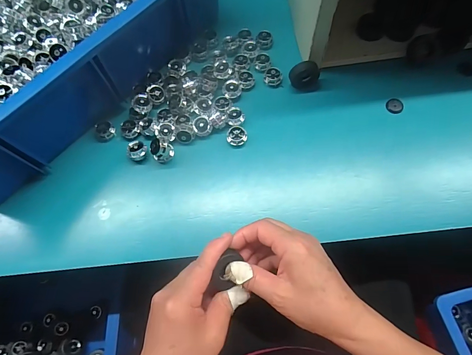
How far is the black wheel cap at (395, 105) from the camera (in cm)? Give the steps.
Opposite edges: (385, 106), (403, 106)
Real size ≈ 2.4 cm
Size in the image = 403 - 385 = 18 px
Focal length ≈ 310 px
Distance from the camera = focal length · real size / size in the image = 310 · 2.4 / 18 = 41.3 cm
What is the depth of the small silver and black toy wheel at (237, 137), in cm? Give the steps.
Opposite edges: (226, 136), (247, 136)
Real size ≈ 2.7 cm
Size in the image = 247 - 226 = 21 px
Distance from the camera = focal length · real size / size in the image = 310 · 2.7 / 21 = 39.9 cm
